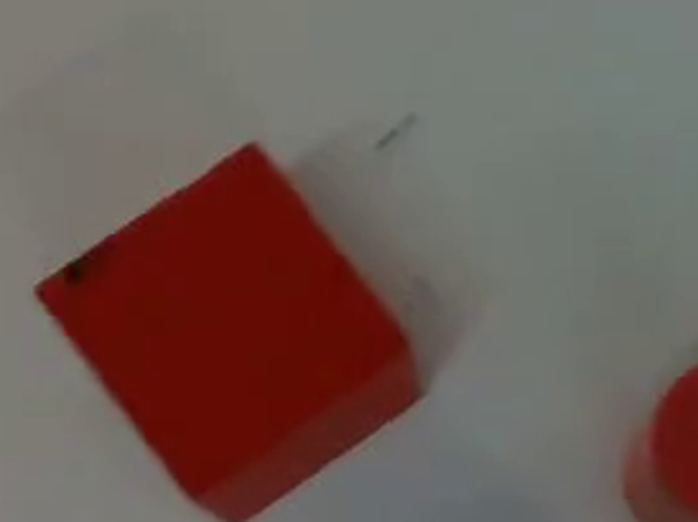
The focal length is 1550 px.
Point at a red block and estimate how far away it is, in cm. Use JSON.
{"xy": [222, 314], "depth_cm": 27.1}
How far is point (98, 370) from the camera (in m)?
0.27
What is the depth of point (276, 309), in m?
0.27
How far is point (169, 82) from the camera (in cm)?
33.0
